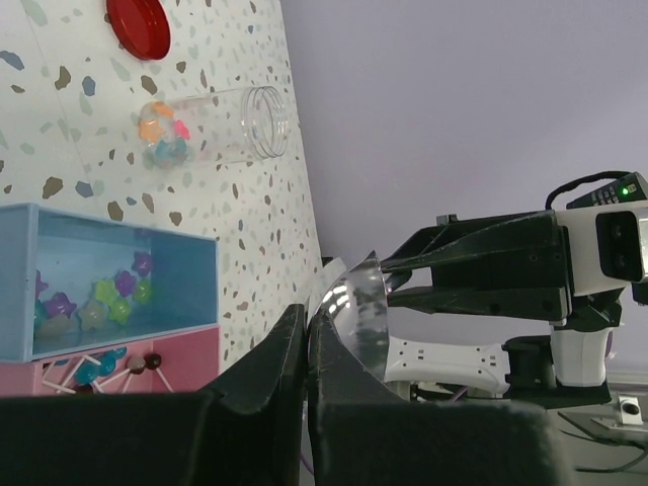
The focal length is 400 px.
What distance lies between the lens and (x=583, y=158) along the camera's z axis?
0.70 meters

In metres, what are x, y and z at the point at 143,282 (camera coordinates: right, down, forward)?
(-0.164, 0.032, 0.345)

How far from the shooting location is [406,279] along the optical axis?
0.914ft

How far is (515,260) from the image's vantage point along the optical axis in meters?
0.27

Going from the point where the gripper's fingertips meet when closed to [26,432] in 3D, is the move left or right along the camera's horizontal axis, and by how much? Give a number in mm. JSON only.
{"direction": "left", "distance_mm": 16}

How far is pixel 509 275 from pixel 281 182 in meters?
0.46

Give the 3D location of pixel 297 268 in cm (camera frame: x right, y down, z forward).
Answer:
(-6.1, 4.1, 72.4)

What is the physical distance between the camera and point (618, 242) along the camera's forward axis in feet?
0.78

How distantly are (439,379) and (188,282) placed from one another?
414mm

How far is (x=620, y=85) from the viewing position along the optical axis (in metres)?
0.65

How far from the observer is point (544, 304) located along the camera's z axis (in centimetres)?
25.6

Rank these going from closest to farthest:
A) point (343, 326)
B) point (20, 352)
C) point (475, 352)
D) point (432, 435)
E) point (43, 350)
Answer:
1. point (432, 435)
2. point (343, 326)
3. point (20, 352)
4. point (43, 350)
5. point (475, 352)

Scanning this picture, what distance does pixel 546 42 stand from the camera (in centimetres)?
64.9

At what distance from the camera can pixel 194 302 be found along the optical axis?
1.107ft

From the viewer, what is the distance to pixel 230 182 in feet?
1.66

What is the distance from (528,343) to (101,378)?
1.796 feet

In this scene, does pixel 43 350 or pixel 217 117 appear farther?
pixel 217 117

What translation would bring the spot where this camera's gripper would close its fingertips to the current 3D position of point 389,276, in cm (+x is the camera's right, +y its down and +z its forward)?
(4.8, -0.3, 12.2)

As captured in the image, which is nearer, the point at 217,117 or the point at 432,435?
the point at 432,435

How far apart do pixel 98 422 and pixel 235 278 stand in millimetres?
490

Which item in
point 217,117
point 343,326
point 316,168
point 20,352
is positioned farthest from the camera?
point 316,168

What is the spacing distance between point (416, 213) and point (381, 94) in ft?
0.81

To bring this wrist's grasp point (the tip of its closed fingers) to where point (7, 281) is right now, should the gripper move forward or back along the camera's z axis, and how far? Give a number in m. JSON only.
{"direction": "forward", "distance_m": 0.036}

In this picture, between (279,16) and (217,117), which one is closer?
(217,117)

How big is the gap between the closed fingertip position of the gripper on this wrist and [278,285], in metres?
0.50

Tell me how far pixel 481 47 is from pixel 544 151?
0.22m

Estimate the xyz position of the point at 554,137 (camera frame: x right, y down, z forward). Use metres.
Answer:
(0.401, -0.195, 0.701)
